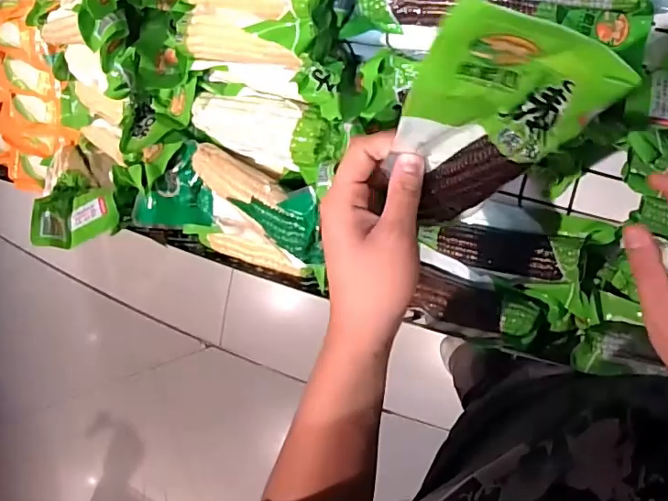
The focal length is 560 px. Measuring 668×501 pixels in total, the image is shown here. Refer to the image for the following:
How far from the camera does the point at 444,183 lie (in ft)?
1.170

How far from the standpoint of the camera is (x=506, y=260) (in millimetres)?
515

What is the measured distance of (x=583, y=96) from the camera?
0.738ft

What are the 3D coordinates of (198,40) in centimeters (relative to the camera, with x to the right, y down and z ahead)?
(-14.2, -19.1, 49.9)

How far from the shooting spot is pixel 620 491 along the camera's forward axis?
0.922 ft

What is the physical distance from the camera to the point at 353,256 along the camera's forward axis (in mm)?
356

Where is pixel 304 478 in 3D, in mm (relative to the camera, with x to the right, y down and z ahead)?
(-30, 159, 382)

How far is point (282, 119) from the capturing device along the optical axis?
1.638 ft

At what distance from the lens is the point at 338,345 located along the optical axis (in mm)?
366

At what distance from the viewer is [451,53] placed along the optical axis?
241 mm

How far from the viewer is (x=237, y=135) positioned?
0.536 meters

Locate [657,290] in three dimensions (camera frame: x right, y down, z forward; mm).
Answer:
(188, 24, 289)
